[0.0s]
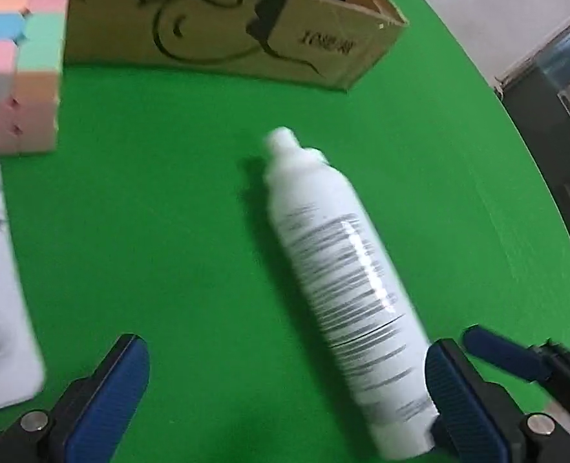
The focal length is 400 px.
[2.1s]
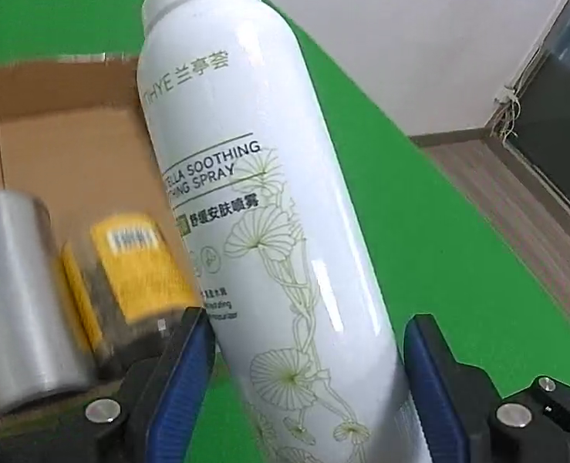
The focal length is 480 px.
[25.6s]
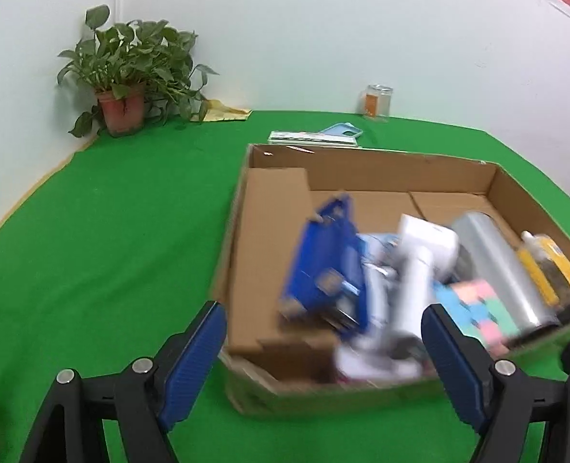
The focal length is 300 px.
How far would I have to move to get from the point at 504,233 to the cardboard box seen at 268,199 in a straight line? 390 mm
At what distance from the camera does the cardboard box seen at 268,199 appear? 336 mm
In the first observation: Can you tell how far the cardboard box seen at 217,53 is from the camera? 231 mm
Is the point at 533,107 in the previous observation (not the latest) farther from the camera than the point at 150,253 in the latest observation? yes
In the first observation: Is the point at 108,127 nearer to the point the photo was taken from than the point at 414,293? yes
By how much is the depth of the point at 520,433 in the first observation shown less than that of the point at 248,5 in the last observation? 622 mm
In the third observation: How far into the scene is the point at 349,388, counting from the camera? 164 mm
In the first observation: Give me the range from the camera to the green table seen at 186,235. 191 mm
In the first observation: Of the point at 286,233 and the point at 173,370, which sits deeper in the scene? the point at 286,233
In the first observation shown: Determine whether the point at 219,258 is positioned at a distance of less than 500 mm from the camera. yes
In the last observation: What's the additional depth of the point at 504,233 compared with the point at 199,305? 94 mm
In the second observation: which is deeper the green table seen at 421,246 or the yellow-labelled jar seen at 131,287 the green table
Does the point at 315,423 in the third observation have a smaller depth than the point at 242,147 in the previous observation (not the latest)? no
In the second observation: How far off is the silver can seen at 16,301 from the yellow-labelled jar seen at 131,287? 74 mm
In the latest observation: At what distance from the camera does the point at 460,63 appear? 761 mm
